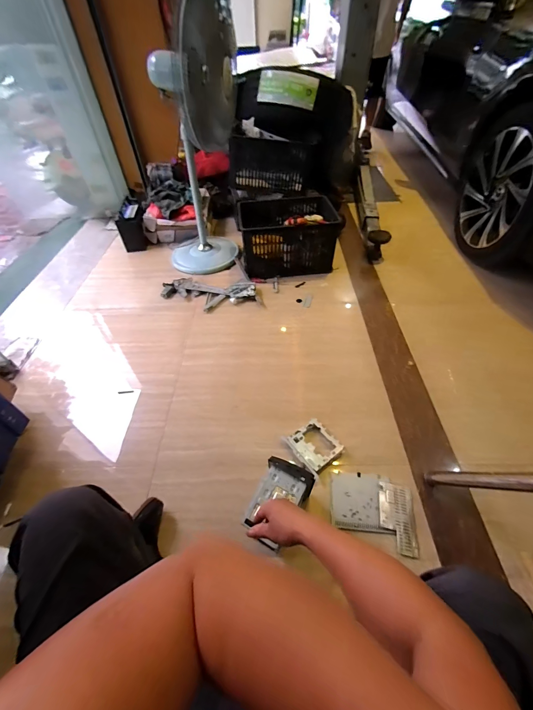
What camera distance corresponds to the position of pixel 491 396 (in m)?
1.36

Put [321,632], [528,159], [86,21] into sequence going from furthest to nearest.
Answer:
[86,21] → [528,159] → [321,632]

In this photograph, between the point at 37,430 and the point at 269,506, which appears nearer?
the point at 269,506

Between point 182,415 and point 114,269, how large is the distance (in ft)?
4.31

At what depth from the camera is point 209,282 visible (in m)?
1.75

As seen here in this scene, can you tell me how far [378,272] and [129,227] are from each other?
1.58 m

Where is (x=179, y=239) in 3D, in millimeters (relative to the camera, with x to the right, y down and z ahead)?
(-583, -772, 2026)

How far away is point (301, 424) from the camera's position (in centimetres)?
108.3

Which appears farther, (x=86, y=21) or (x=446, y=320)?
(x=86, y=21)

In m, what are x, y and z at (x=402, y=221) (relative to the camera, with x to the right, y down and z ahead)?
(0.886, -0.871, 1.971)

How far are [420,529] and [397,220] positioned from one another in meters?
1.87

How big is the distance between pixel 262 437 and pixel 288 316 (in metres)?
0.66

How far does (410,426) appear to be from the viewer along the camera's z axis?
1061mm

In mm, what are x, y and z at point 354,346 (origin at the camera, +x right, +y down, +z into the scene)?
(388, -36, 1333)

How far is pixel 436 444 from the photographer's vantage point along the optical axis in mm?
1017

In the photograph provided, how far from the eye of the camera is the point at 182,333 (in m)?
1.41

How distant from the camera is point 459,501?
0.86 m

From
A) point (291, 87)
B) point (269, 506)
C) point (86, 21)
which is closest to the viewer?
point (269, 506)

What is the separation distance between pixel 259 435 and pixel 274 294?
80.3cm

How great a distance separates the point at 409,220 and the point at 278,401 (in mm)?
1545

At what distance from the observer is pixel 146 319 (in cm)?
146.0

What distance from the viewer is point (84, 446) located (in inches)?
57.84

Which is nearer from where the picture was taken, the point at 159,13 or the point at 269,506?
the point at 269,506
